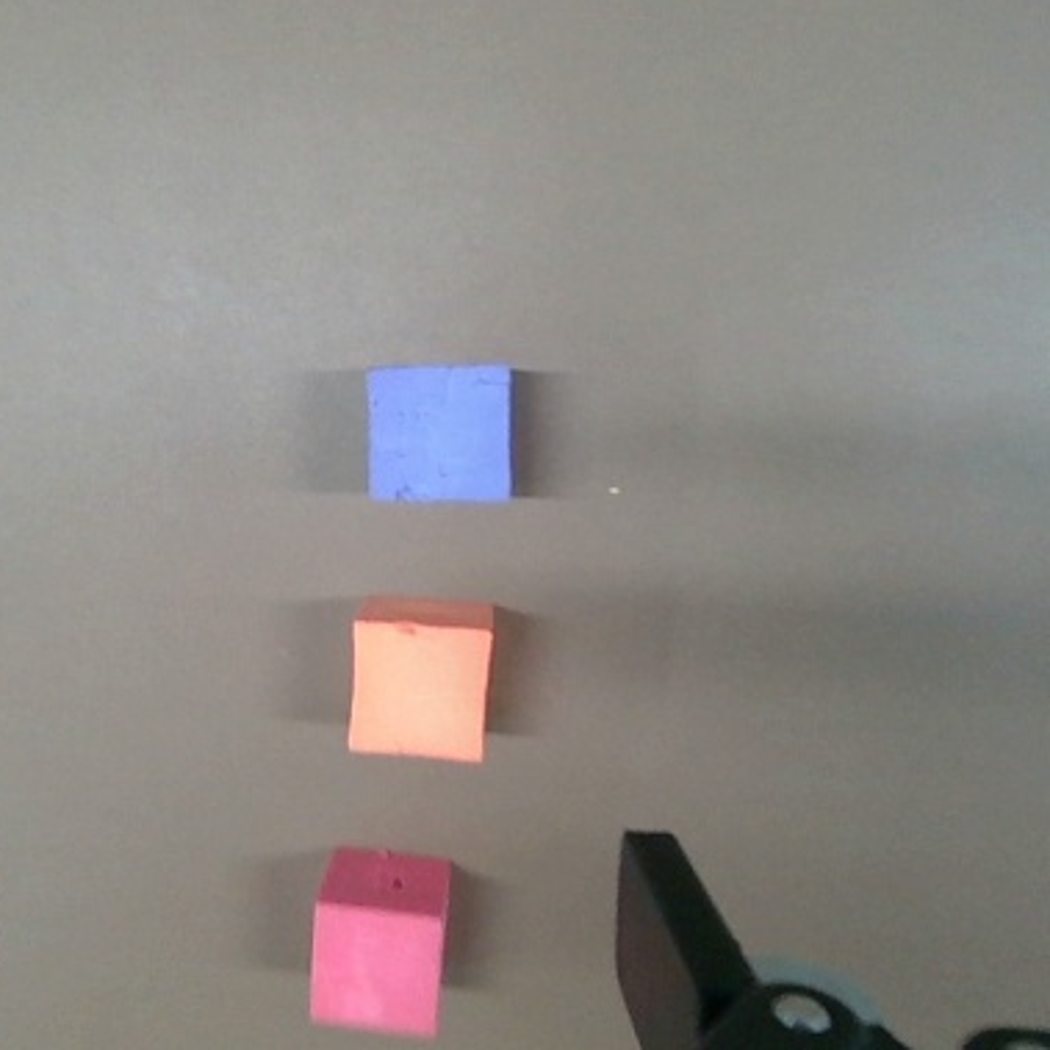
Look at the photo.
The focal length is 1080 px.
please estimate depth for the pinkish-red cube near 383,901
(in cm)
50.4
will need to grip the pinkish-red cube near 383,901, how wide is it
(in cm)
6.0
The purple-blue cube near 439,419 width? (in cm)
6.1
